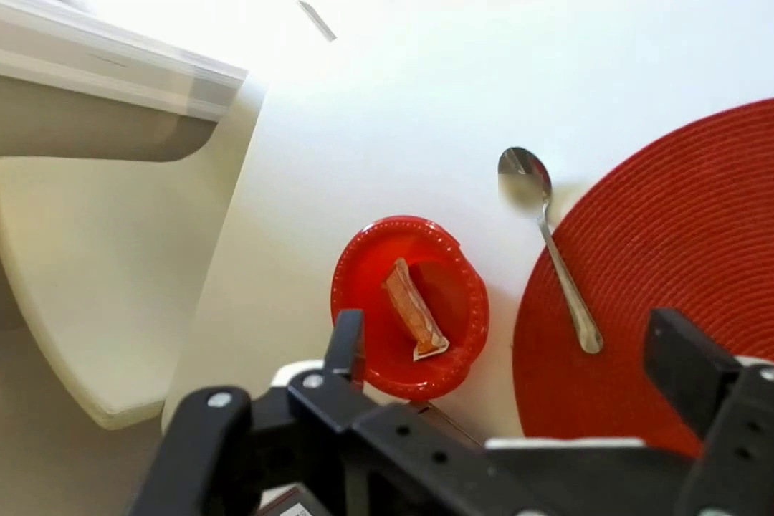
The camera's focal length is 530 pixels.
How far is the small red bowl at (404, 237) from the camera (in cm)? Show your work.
Physical size ≈ 15.2 cm
Opposite edges: (368, 226), (454, 388)
Size in the image = sqrt((454 - 368)^2 + (388 - 226)^2) = 183 px
Distance from the camera = focal length * physical size / size in the image = 530 * 15.2 / 183 = 44.0 cm
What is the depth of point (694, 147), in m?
0.349
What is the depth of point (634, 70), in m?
0.366
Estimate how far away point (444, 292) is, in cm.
45.9
